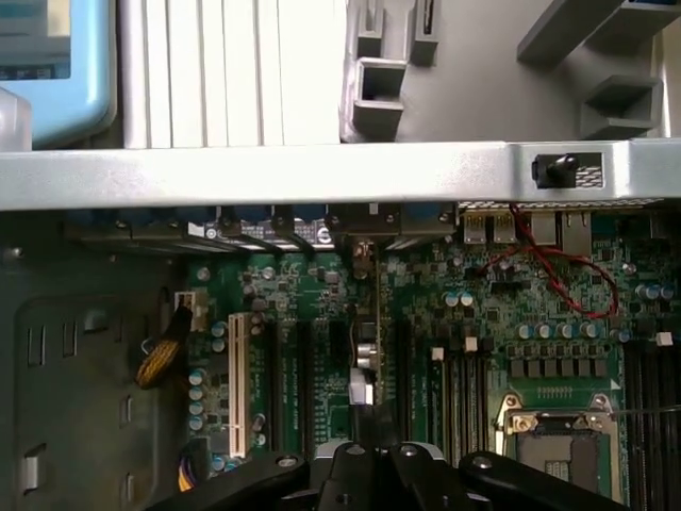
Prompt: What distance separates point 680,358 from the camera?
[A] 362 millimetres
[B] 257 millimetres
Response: [B] 257 millimetres

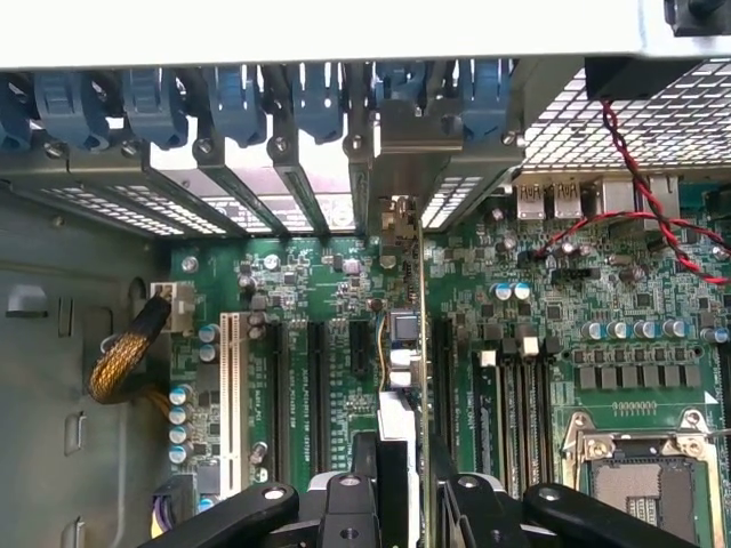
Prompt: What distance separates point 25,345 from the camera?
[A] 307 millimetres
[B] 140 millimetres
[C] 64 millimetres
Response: [B] 140 millimetres

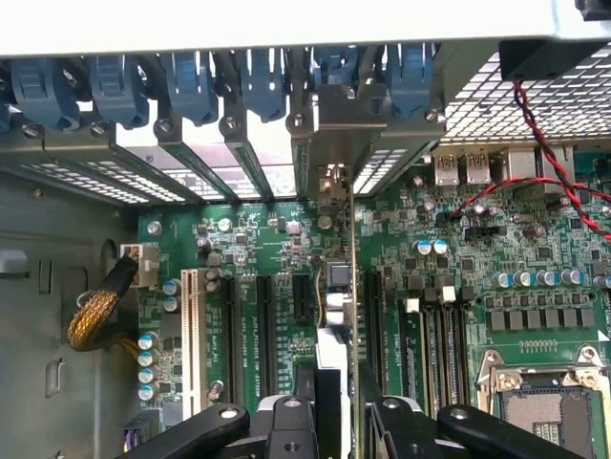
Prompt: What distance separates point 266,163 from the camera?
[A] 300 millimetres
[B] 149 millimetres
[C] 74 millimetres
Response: [B] 149 millimetres

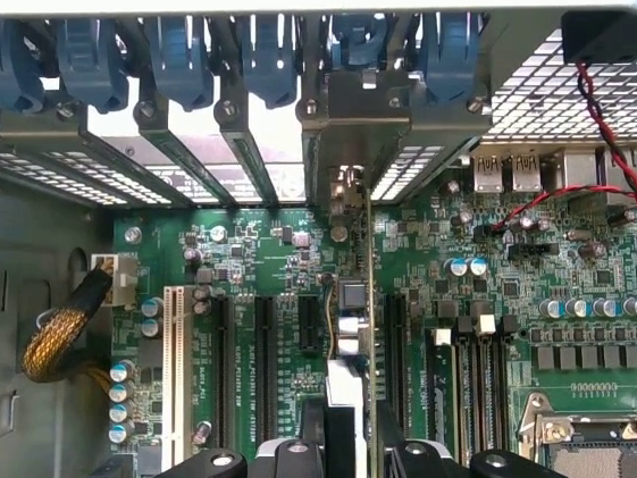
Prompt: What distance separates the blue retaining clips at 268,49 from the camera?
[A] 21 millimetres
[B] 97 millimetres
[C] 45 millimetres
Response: [B] 97 millimetres

